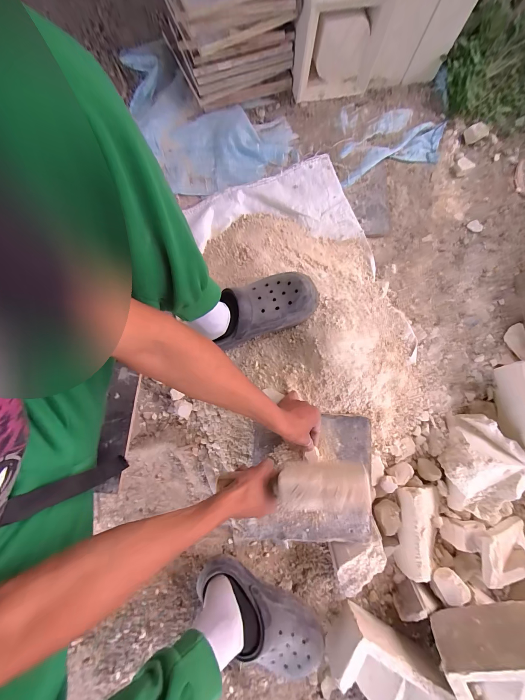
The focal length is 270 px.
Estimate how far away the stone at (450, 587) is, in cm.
56.2
